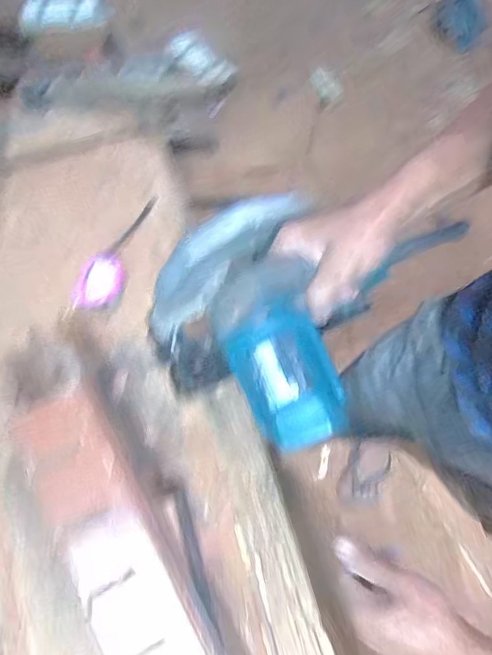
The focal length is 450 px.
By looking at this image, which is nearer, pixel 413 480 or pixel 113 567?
pixel 113 567

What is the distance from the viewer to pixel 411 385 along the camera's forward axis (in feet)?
1.948

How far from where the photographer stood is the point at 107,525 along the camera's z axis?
52.0cm

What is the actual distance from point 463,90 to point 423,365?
1927mm

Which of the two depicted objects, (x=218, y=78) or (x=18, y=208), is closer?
(x=18, y=208)

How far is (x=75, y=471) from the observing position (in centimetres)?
54.0

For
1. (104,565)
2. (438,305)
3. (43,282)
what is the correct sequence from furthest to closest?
(43,282)
(438,305)
(104,565)

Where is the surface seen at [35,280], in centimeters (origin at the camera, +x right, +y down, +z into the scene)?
(-37.2, -8.4, 79.4)

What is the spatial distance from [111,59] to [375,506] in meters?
2.201

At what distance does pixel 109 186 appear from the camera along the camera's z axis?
78.9 centimetres

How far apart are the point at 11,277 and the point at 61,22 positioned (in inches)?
85.45

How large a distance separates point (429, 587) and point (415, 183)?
1.128 ft

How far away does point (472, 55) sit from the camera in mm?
2029

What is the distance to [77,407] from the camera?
22.28 inches

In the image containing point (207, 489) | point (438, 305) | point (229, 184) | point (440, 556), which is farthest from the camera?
point (229, 184)

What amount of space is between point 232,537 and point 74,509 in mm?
216

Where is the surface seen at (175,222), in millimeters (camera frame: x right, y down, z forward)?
(-118, -176, 754)

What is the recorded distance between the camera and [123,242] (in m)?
0.723

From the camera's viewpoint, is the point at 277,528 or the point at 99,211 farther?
the point at 99,211

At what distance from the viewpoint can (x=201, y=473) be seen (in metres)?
0.644

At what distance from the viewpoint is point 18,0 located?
212.7 centimetres

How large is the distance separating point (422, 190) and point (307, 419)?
8.70 inches

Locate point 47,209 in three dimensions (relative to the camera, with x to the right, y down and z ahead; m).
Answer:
(-0.349, -0.208, 0.792)
